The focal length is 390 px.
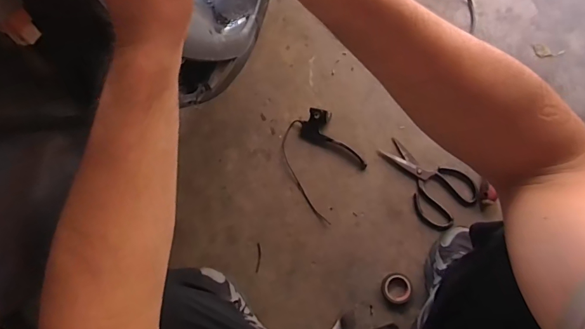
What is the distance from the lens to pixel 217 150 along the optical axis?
2.997ft

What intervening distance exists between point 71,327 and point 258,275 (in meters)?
0.593

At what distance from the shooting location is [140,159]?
265 mm

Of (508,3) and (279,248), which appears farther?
(508,3)

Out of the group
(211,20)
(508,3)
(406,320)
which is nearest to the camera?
(211,20)

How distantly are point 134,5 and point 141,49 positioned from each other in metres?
0.025

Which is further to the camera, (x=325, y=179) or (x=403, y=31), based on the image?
(x=325, y=179)

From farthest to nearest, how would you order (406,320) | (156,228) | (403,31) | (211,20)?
1. (406,320)
2. (211,20)
3. (156,228)
4. (403,31)

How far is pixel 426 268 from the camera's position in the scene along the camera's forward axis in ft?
2.665

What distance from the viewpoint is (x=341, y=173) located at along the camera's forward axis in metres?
0.876

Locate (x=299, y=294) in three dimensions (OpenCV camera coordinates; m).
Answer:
(0.015, 0.273, 0.819)

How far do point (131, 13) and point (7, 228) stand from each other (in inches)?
14.60

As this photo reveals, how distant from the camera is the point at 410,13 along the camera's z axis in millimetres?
259

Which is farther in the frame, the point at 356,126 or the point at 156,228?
the point at 356,126

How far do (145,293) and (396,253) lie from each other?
645mm

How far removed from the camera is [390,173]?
2.845 feet

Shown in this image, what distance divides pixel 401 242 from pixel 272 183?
31.2 centimetres

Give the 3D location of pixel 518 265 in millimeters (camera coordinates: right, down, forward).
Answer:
(170, 76, 294)

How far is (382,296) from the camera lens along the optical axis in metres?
0.804

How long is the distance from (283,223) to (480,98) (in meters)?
0.621

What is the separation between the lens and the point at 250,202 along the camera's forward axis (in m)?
0.881

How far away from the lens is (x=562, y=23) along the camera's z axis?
94.9 centimetres

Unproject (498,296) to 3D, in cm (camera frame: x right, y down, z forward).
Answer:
(19.8, 12.7, 37.4)
